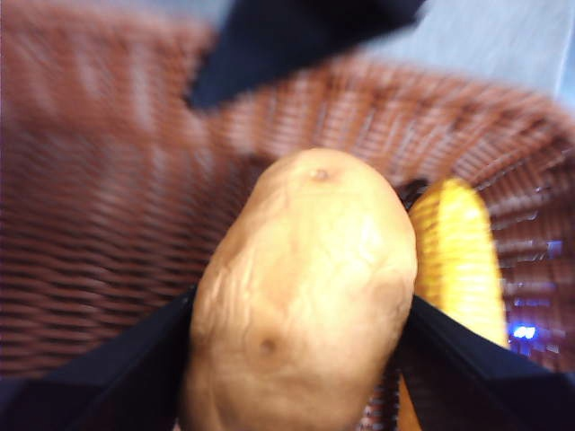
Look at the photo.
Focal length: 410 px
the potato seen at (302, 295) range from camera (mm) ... 84
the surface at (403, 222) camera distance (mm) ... 102
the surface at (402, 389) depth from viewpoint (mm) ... 193
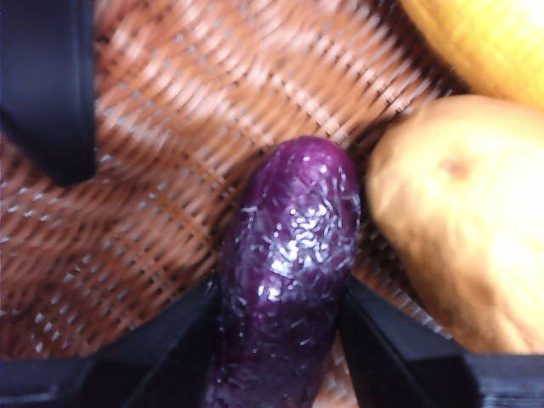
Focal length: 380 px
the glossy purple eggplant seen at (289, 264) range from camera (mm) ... 97
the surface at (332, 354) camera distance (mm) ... 103
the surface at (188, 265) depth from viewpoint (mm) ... 139
